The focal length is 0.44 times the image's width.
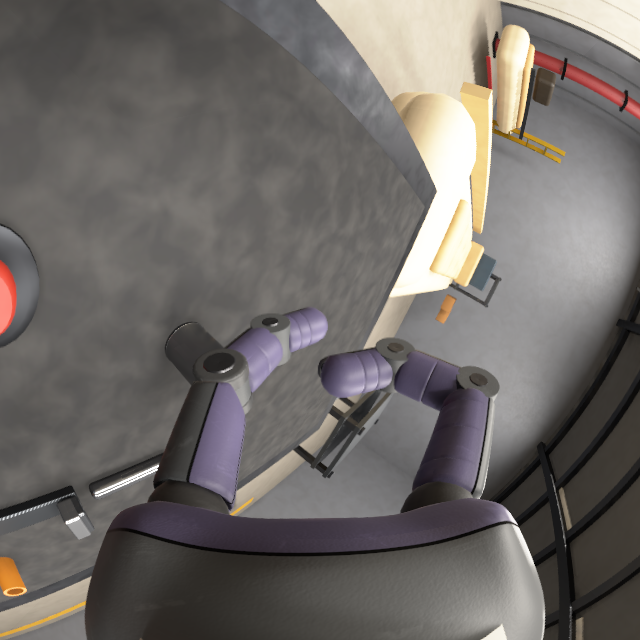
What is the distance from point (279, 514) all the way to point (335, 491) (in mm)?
1587

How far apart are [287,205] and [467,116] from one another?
1042 millimetres

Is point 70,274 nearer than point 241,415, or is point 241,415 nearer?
point 241,415

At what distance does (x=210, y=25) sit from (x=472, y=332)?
675.9 cm

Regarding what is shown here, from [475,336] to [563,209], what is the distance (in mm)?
3757

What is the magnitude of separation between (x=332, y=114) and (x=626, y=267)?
7.75m

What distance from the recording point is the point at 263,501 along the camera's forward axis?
4840 millimetres

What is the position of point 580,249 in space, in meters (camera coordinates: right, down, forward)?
(5.811, -1.573, 4.163)

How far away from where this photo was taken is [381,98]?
319 millimetres

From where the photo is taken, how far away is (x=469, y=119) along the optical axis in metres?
0.81

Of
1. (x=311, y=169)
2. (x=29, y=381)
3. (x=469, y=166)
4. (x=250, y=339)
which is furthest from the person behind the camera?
(x=469, y=166)

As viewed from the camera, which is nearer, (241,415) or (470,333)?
(241,415)

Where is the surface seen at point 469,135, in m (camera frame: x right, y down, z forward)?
(0.596, -0.735, 0.832)

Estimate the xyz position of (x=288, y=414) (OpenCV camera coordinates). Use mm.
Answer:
(-80, 241, 681)

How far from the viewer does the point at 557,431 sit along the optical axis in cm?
464.5

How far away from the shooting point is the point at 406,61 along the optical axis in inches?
58.85

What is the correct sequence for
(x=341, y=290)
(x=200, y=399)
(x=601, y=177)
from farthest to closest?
(x=601, y=177)
(x=341, y=290)
(x=200, y=399)

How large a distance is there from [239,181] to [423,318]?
6670 mm

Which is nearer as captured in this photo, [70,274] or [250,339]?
[250,339]

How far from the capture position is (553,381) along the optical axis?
4.80m

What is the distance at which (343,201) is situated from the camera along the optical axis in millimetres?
389

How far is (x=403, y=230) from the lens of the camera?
2.197 ft

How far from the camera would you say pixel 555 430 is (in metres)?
4.76
